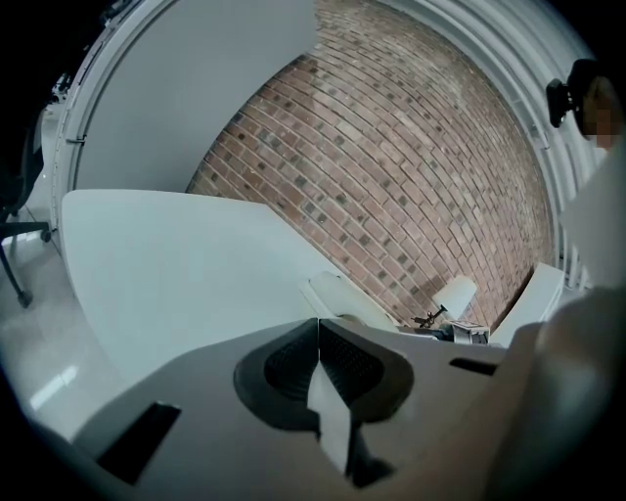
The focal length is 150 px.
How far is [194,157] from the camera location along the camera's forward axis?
1.491ft

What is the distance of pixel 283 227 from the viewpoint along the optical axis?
20.62 inches

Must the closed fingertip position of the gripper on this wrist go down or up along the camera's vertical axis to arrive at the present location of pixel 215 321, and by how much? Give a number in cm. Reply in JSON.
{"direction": "down", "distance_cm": 2.1}

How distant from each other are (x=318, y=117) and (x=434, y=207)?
63.0 cm

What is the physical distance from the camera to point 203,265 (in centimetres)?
16.1

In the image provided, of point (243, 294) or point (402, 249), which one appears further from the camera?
point (402, 249)

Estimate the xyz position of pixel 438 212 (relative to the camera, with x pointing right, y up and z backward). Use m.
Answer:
(0.558, 0.153, -0.535)

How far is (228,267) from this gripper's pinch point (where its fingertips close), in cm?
15.5

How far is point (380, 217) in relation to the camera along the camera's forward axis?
1.868ft

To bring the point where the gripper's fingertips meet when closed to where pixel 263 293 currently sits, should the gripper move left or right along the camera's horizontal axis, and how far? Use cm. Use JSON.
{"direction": "left", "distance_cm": 8.2}

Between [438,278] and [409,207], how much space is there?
15.47 inches

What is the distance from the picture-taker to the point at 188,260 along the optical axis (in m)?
0.146

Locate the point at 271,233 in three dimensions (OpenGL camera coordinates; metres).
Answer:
(-0.120, 0.039, -0.408)

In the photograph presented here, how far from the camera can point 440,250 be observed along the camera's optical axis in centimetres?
57.0

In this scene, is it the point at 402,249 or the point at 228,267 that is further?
the point at 402,249

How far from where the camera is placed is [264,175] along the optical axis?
0.568 metres

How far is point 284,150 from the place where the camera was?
0.538m

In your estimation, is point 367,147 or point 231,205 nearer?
point 231,205

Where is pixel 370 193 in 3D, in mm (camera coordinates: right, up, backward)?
(227, 216, -552)

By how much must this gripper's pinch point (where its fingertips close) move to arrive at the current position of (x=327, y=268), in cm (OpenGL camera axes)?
(4.1, -2.5, -42.0)

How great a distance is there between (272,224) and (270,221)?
0.058 ft

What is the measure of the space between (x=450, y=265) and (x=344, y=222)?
58.9 centimetres

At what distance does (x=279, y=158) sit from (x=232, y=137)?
267mm

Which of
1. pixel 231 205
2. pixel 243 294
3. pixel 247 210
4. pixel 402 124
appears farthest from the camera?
pixel 402 124

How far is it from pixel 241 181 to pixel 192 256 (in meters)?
0.546

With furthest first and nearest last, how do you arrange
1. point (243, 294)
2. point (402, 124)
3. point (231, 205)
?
point (402, 124), point (231, 205), point (243, 294)

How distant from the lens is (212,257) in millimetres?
181
